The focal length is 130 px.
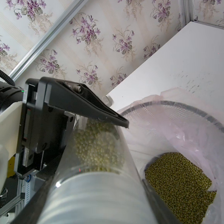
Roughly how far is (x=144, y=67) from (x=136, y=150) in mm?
464

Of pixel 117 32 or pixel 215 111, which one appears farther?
pixel 117 32

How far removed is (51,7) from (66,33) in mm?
92

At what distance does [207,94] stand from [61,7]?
1.960 ft

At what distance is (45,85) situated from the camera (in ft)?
0.371

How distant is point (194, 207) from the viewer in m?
0.347

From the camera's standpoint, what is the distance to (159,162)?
17.53 inches

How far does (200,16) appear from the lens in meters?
0.660

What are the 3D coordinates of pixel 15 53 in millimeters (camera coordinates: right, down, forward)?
(-388, -219, 481)

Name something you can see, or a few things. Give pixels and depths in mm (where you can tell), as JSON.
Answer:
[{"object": "pale pink plastic bag", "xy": [191, 137], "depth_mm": 264}, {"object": "clear jar", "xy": [99, 155]}]

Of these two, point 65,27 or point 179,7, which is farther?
point 179,7

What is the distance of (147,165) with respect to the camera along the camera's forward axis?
0.453 metres

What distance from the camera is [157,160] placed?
0.451 metres

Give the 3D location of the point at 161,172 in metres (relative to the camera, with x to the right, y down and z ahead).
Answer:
(0.152, 0.176, 0.428)

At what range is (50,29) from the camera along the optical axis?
47.4 centimetres

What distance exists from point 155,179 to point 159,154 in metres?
0.074

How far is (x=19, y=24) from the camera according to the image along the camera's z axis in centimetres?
43.6

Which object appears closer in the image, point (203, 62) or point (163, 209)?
point (163, 209)
